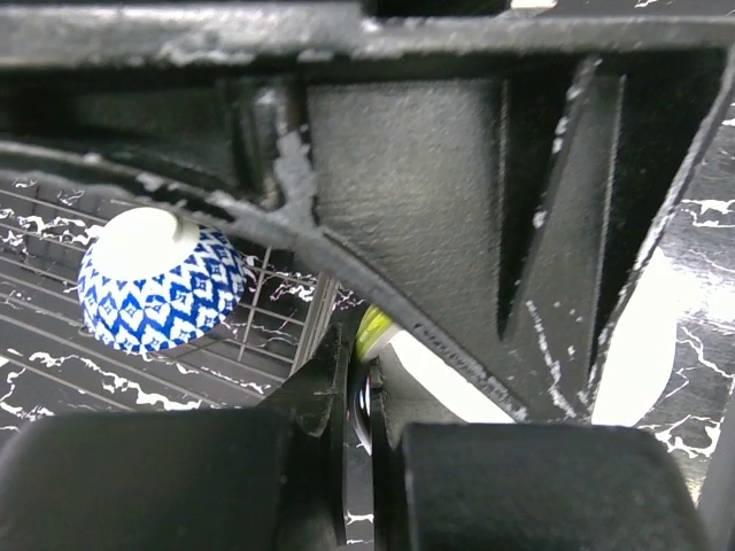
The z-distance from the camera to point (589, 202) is 0.076 m.
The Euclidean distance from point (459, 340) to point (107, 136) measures 0.058 m.
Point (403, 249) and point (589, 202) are 0.035 m apart.
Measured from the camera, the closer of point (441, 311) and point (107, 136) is point (107, 136).
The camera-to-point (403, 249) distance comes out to 0.066 m.
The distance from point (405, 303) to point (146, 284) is 0.256 m.
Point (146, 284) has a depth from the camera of 0.279 m.
